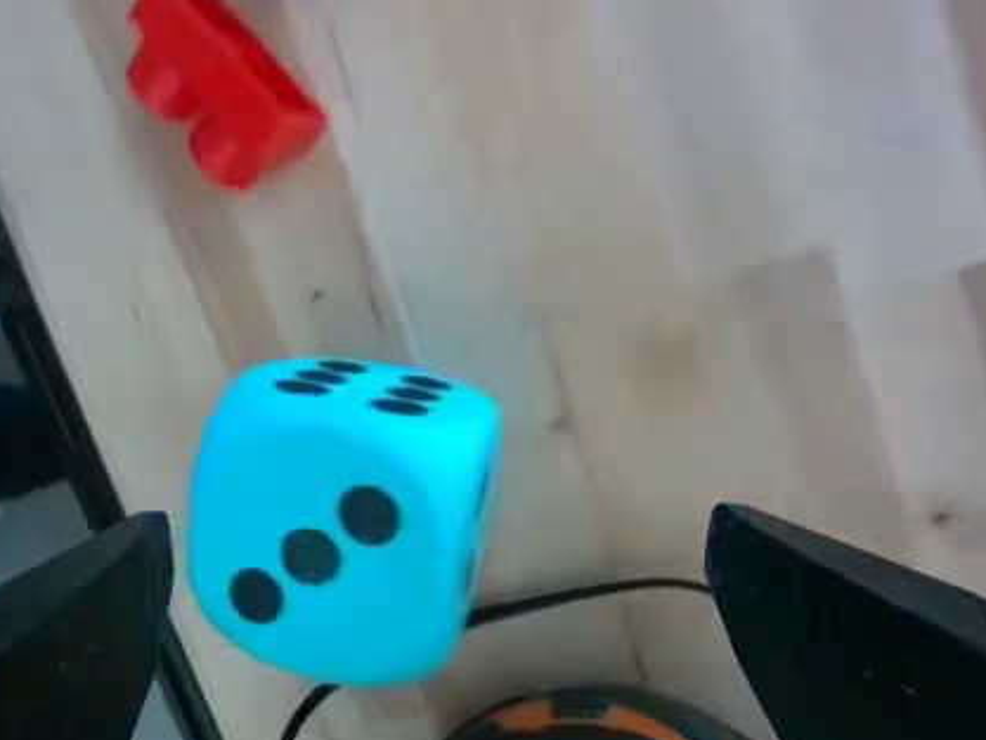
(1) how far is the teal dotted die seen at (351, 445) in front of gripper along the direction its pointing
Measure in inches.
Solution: 3.7 inches
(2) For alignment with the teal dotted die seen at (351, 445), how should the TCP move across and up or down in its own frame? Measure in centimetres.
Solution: 2.0 centimetres left; 2.1 centimetres down
